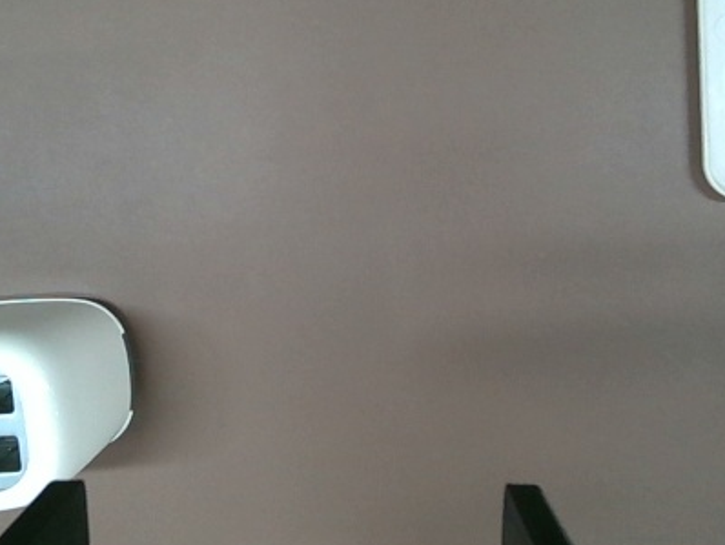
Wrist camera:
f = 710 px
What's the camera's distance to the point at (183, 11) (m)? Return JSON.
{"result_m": 0.597}

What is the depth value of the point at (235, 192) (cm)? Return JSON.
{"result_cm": 61.4}

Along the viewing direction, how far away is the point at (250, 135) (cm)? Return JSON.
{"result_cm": 60.9}

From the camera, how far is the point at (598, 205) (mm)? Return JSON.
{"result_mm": 621}

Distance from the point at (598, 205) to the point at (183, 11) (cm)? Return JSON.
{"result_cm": 39.7}

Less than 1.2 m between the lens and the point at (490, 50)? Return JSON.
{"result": true}

